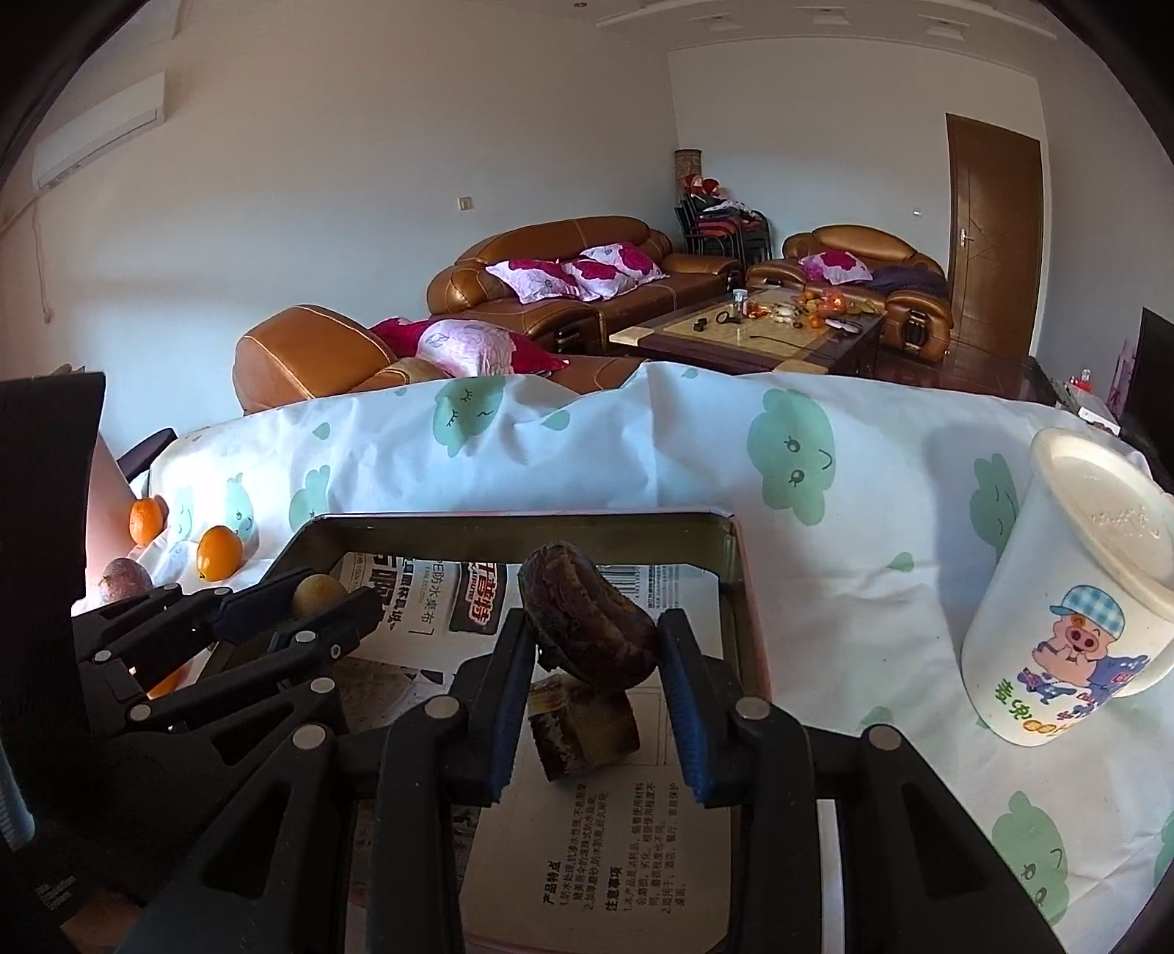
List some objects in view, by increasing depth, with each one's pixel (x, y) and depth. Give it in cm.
- brown food chunk: [584, 626], 10.1 cm
- brown food chunk: [577, 726], 11.8 cm
- metal baking tray: [710, 541], 17.6 cm
- small orange fruit: [219, 551], 22.5 cm
- brown leather sofa: [302, 352], 100.1 cm
- pink and white pillow: [461, 348], 122.3 cm
- wooden coffee table: [693, 335], 149.4 cm
- pink and white pillow: [533, 280], 212.7 cm
- brown leather sofa: [464, 288], 218.6 cm
- brown leather sofa: [919, 324], 220.1 cm
- pink and white pillow: [597, 280], 236.7 cm
- pink and white pillow: [834, 266], 256.5 cm
- pink and white pillow: [626, 257], 265.3 cm

